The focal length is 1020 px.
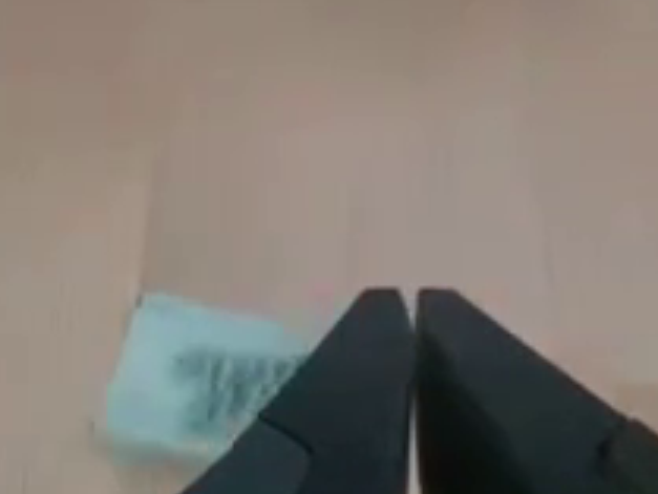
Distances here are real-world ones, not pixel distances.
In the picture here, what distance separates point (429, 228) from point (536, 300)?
0.03 m

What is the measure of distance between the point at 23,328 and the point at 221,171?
59 mm

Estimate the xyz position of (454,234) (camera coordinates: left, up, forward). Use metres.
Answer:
(-0.029, 0.003, 0.241)

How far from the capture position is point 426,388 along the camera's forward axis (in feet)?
0.33

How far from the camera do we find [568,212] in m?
0.24

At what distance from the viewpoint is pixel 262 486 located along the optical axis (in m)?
0.07

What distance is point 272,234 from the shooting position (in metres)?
0.24

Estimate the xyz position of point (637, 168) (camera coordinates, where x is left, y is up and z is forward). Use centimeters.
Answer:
(-7.6, 2.0, 25.2)

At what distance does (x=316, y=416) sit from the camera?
0.08 m

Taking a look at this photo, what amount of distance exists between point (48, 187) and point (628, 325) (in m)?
0.14

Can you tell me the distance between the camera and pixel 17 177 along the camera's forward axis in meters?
0.24

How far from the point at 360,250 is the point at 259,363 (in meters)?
0.04

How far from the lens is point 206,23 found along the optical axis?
267 mm

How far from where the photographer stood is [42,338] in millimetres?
222

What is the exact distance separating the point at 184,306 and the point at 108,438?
0.109 feet

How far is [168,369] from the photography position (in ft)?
0.72

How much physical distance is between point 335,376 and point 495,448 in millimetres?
15

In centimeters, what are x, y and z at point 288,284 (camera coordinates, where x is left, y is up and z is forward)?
(0.9, -0.8, 23.2)
